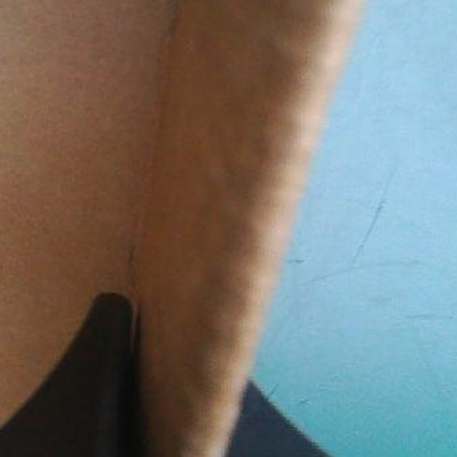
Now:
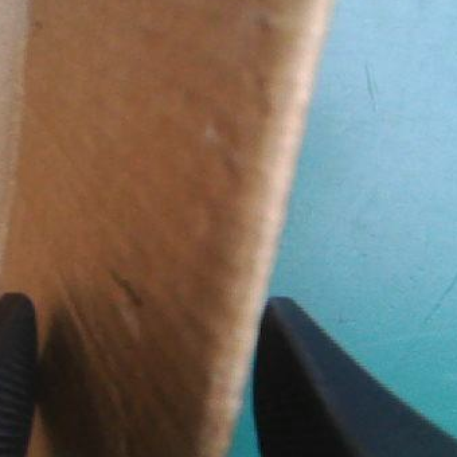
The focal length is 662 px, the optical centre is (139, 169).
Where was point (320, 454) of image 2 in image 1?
on the gripper
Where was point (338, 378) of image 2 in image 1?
on the gripper
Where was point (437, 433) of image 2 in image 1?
on the gripper
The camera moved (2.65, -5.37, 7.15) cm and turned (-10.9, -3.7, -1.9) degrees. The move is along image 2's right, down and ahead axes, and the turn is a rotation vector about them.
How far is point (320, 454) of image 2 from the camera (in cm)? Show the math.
In image 1: it moves with the camera, so can't triangulate
Estimated depth ≈ 8.5 cm
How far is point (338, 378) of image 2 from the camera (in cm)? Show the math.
In image 1: it moves with the camera, so can't triangulate
Estimated depth ≈ 9.0 cm
